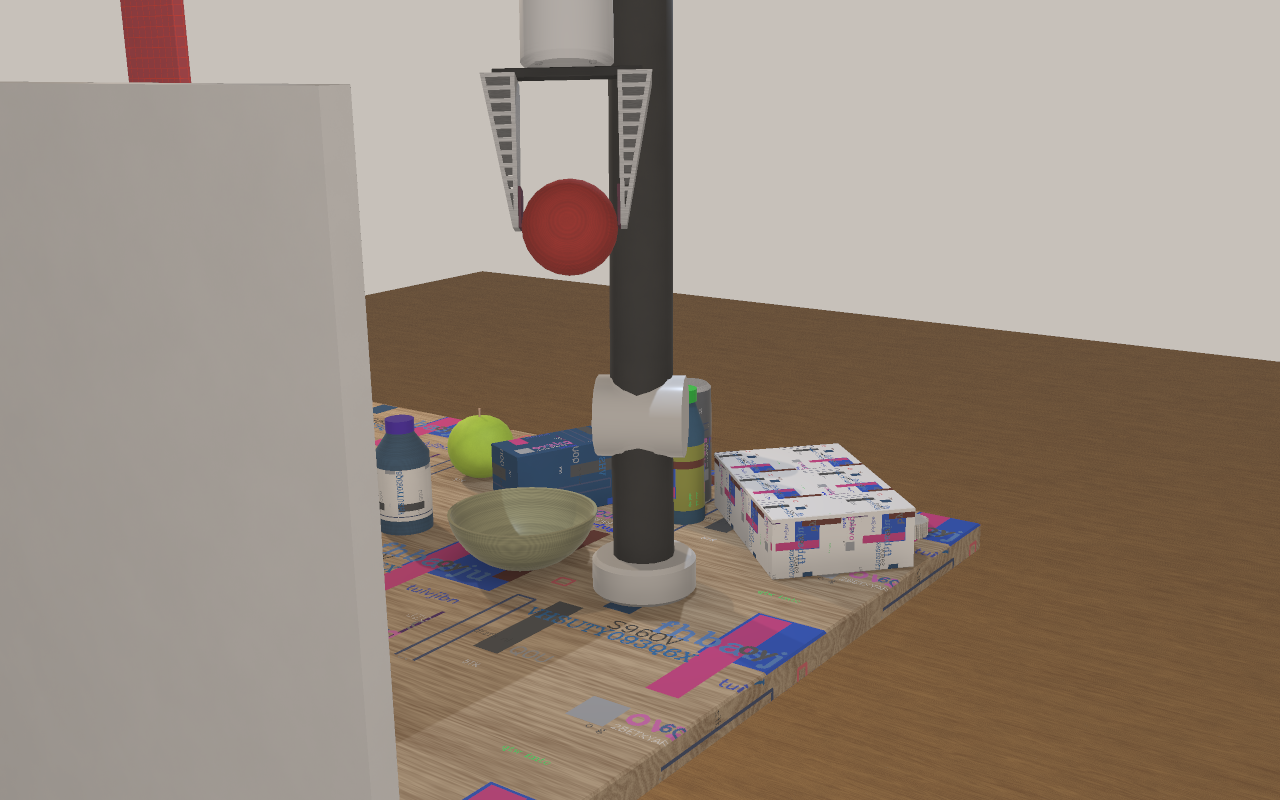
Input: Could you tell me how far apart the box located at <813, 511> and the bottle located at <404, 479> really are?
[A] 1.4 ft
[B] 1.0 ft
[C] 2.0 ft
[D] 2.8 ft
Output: A
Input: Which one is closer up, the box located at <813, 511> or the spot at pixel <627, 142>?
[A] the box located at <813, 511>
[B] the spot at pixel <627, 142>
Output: B
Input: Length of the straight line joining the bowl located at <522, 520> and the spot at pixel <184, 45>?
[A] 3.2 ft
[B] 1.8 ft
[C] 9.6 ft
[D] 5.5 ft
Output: C
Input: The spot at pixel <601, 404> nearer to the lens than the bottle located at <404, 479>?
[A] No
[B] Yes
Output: B
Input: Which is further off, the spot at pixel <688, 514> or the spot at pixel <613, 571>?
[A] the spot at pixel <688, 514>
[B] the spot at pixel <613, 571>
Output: A
